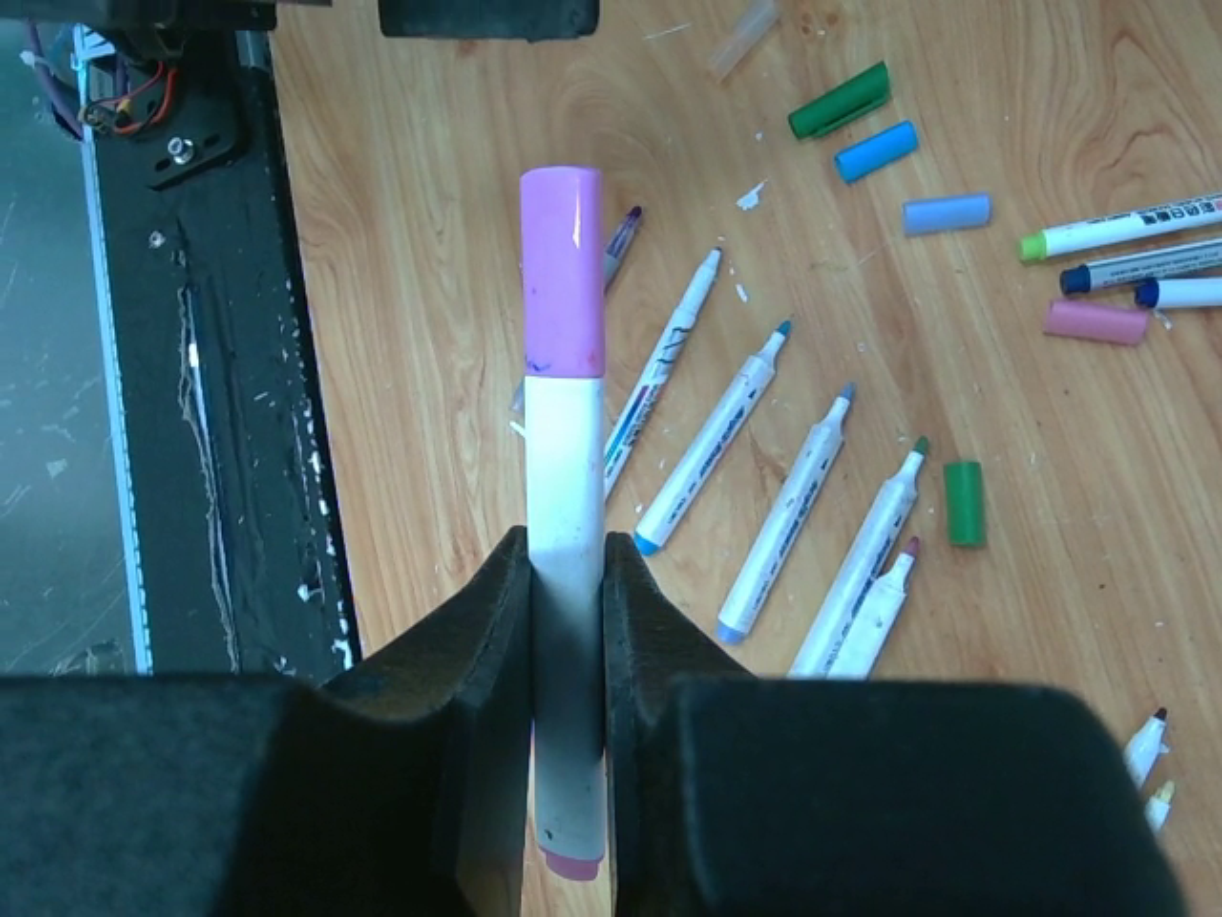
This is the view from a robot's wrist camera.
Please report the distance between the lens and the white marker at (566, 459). Approx. 11.4 centimeters.
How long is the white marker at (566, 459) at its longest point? Approx. 11.8 centimeters.
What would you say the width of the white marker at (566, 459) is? Approx. 1.2 centimeters.
